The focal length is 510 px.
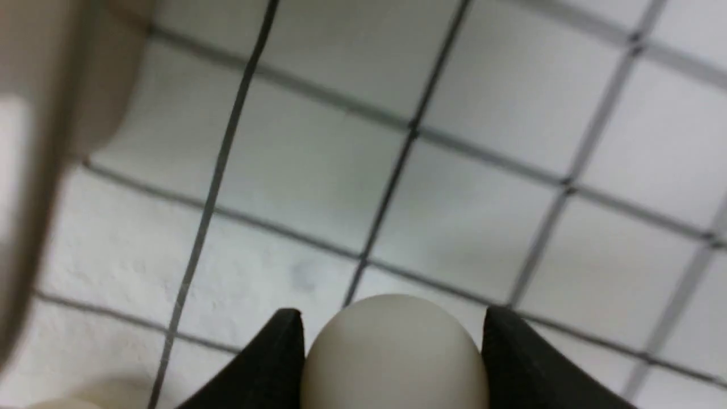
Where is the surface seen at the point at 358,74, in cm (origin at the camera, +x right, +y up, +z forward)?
(-0.4, 3.7, 13.7)

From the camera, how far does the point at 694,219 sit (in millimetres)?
146

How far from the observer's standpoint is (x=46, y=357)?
15.4 centimetres

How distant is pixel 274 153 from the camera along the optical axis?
0.142 meters

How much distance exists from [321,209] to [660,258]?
0.098 metres

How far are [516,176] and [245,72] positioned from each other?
79mm

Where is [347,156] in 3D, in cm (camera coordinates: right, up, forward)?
(-0.7, 1.6, 14.2)

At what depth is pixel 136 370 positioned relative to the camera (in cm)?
15.5

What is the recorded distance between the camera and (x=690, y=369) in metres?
0.156

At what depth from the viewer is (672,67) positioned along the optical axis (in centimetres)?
13.7

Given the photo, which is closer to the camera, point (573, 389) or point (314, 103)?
point (573, 389)

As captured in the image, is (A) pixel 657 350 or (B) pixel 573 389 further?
(A) pixel 657 350

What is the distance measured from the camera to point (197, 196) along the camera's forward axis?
0.473 ft

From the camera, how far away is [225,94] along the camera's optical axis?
13.8cm

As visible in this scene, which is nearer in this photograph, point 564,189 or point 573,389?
point 573,389

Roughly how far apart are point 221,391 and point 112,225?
84 mm

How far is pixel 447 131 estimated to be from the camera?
5.54 inches

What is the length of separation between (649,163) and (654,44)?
32 millimetres

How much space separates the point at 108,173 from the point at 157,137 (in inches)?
0.69

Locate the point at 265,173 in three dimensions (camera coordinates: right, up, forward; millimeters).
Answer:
(-30, 11, 143)

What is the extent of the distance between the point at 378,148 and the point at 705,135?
0.089 meters
